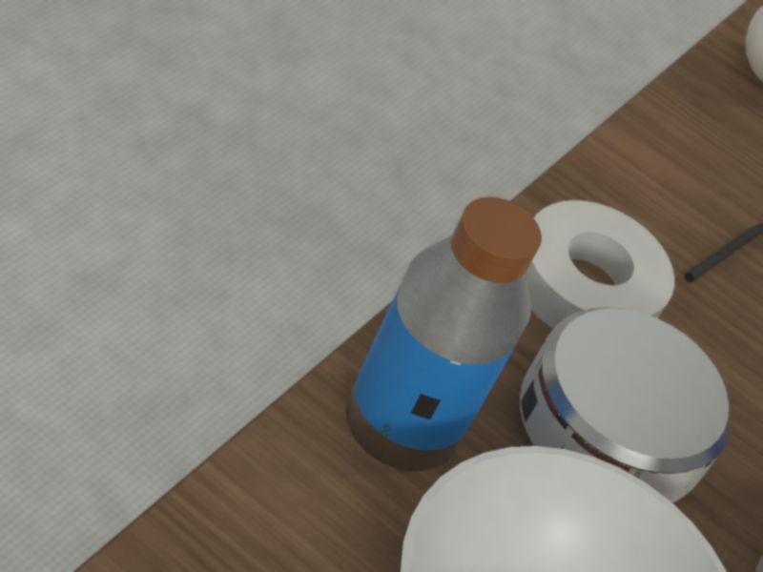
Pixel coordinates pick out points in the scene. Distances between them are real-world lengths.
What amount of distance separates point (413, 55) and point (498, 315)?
1.64 meters

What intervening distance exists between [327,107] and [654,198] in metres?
1.30

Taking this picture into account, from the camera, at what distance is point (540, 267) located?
707 millimetres

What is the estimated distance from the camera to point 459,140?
2.10 metres

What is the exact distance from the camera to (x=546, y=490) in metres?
0.61

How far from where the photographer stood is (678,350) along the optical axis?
0.68m

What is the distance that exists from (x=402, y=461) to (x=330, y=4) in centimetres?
164.2

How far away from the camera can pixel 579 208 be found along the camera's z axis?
74.1 centimetres

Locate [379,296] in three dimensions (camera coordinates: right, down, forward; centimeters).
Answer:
(-0.3, 1.3, 187.0)

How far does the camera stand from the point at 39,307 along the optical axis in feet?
5.62

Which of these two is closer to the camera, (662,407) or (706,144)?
(662,407)

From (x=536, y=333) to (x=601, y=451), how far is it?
0.09 metres

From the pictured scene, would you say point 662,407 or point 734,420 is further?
point 734,420

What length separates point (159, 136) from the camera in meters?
1.94

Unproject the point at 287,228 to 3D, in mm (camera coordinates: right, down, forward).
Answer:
(-112, -69, 1900)

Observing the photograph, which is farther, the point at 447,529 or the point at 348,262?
the point at 348,262

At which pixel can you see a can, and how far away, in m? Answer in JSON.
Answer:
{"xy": [628, 398], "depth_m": 0.648}

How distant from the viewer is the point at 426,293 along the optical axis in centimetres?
57.8
